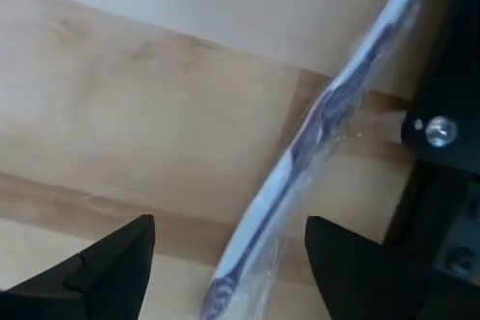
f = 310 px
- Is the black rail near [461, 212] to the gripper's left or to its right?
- Right.
